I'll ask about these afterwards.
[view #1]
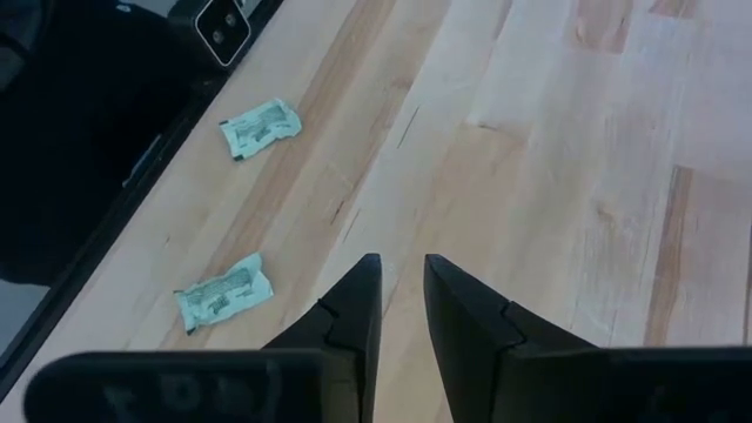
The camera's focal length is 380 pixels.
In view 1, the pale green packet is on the left.
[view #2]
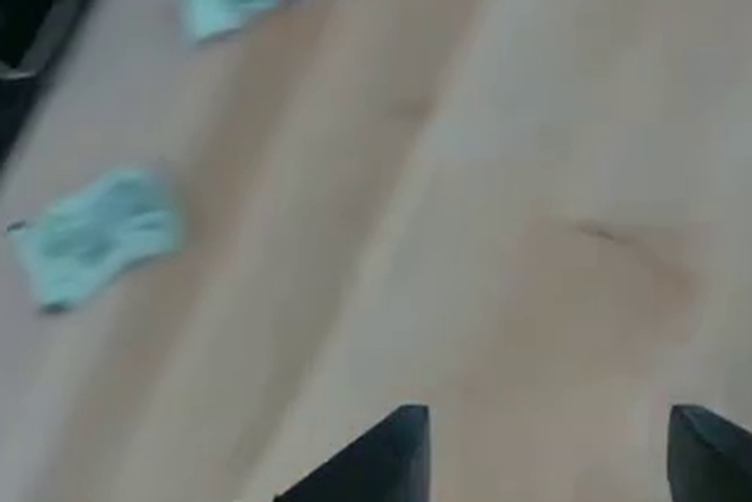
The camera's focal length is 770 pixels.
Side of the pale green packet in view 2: left.
